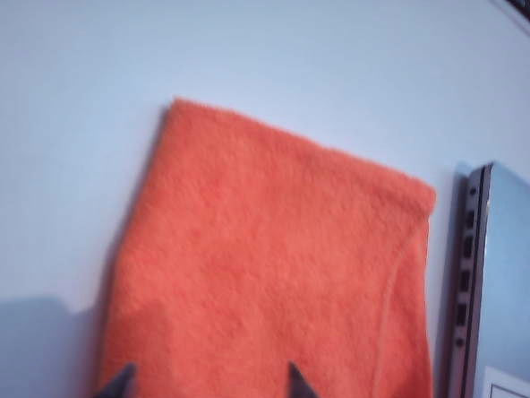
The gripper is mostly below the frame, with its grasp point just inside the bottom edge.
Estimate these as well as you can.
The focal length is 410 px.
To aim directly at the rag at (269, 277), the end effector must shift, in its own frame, down.
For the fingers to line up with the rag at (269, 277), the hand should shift 1.7cm to the right.
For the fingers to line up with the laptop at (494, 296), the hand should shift 15.0cm to the right.
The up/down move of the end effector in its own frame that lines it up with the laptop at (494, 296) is 7.7cm down.
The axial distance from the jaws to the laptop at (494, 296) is 12.2cm.
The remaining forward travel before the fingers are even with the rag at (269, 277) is 8.0cm.
